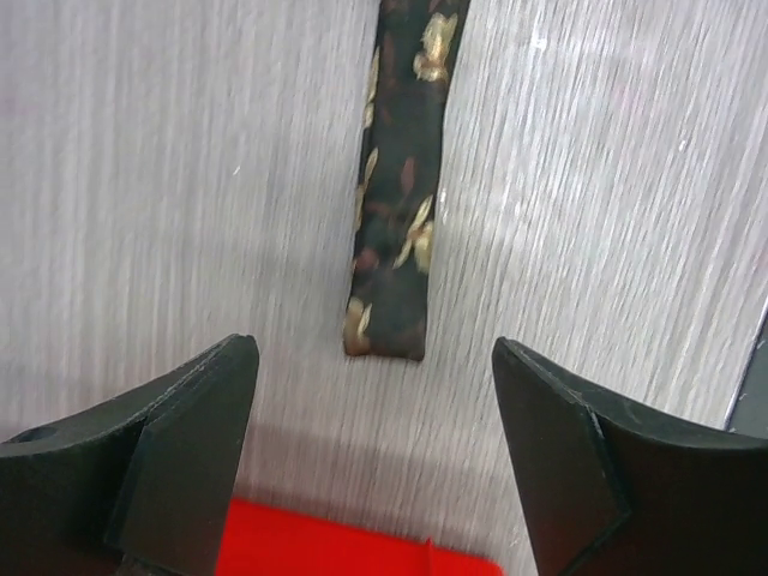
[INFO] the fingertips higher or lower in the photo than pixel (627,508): higher
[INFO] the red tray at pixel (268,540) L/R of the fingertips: left
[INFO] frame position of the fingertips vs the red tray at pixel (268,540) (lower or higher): higher
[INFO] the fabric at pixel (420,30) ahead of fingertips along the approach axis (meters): 0.118
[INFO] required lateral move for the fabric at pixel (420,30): right
